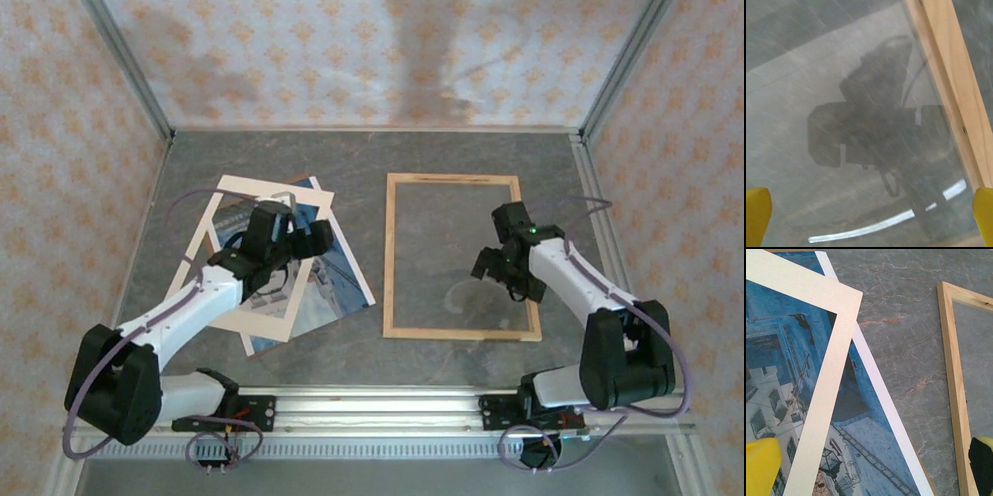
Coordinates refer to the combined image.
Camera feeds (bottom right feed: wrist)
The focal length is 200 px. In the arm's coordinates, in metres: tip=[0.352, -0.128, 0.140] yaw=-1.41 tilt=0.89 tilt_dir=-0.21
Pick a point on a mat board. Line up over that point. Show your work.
Mat board: at (830, 372)
Going straight down, the gripper lands at: (824, 448)
Error right in the picture ≈ 0.000 m
Error up in the picture ≈ 0.080 m
Picture right, in the arm's axes = (cos(yaw), sin(yaw)) = (cos(-1.41), sin(-1.41)) = (0.160, -0.987)
Picture up, in the arm's axes = (-sin(yaw), cos(yaw)) = (0.987, 0.160)
Move = error right × picture right + error up × picture up = 0.000 × (0.160, -0.987) + 0.080 × (0.987, 0.160) = (0.079, 0.013) m
Goal = tip + move = (0.352, -0.128) + (0.079, 0.013) = (0.431, -0.115) m
Distance to move = √(0.079² + 0.013²) = 0.080 m
Lined up already (within 0.02 m)? 0.080 ≥ 0.02, so no
